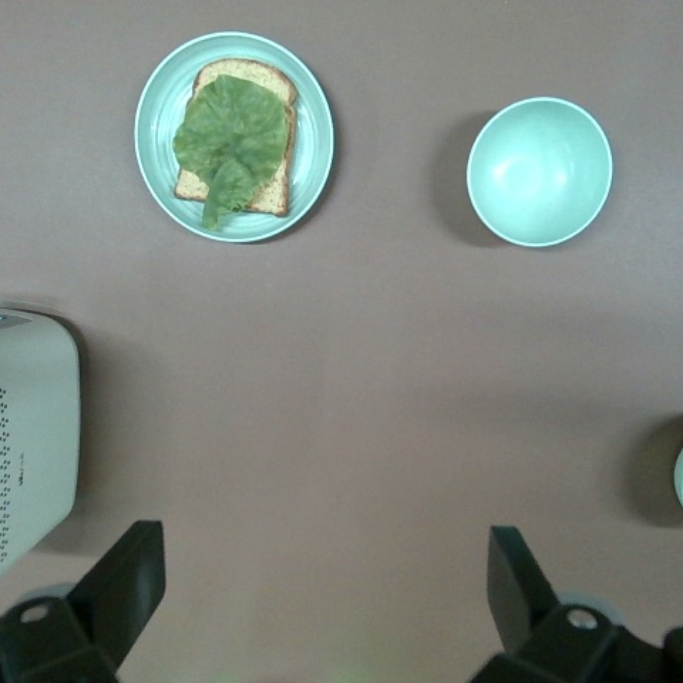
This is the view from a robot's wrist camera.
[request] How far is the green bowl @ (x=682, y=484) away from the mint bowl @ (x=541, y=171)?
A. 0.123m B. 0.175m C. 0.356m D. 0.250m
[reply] C.
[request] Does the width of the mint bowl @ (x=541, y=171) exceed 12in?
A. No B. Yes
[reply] A.
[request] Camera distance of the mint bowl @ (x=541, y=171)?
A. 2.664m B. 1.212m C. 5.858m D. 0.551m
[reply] D.
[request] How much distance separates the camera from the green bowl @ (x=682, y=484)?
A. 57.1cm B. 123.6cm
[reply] A.
